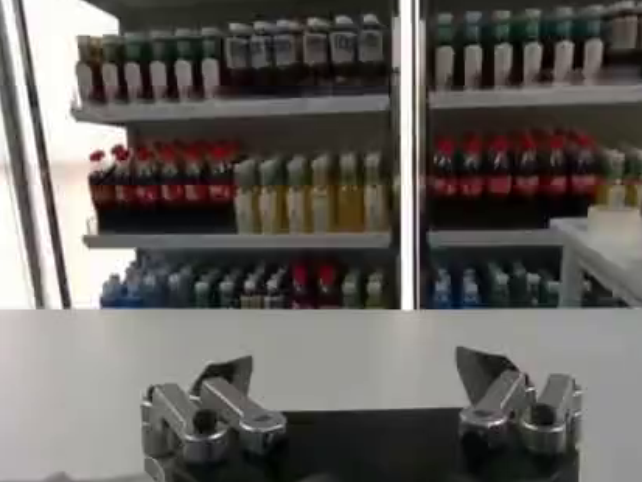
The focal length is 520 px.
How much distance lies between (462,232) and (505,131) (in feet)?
1.404

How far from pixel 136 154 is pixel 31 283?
1.121m

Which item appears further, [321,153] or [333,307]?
[321,153]

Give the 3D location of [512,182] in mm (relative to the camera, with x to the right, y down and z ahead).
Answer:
(494, -149, 1309)

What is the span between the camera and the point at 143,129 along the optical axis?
1.772 m

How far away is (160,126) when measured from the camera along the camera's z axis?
5.710 feet

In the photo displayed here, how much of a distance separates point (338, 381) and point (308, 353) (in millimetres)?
70

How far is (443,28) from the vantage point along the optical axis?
130.3 cm

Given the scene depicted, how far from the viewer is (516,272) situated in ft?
4.571

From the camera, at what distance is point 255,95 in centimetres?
142.9

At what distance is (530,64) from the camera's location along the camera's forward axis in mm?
1282

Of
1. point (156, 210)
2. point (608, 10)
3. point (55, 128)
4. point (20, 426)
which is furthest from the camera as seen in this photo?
point (55, 128)

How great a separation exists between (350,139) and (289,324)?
1.151 meters

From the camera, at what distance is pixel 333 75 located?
4.592 feet

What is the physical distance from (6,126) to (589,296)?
223.4cm

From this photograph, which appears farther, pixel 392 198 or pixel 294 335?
pixel 392 198

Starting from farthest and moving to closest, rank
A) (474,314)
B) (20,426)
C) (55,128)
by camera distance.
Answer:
(55,128), (474,314), (20,426)

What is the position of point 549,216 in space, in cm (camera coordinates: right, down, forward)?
(59.8, -6.3, 132.0)

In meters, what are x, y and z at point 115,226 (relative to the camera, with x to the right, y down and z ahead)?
(-0.594, -0.042, 1.523)

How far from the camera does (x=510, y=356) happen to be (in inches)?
19.78

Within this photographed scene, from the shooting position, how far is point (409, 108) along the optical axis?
1186 mm

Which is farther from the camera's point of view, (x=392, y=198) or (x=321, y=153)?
(x=321, y=153)

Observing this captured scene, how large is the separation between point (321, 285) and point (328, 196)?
0.245 meters
